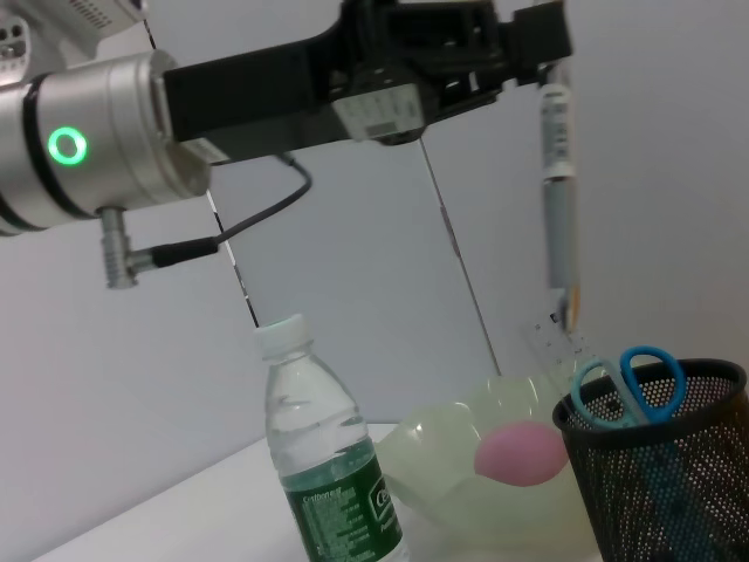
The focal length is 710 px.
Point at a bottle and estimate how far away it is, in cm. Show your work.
Pixel: (321, 447)
Edge pixels: (274, 464), (368, 432)
Span in the image = √((368 - 274)² + (464 - 432)²) = 99 px
True span ≈ 5.9 cm
Depth = focal length · true span / span in the image = 710 · 5.9 / 99 = 42.3 cm
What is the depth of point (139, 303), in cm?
86.6
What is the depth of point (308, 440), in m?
0.410
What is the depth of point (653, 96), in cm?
47.1
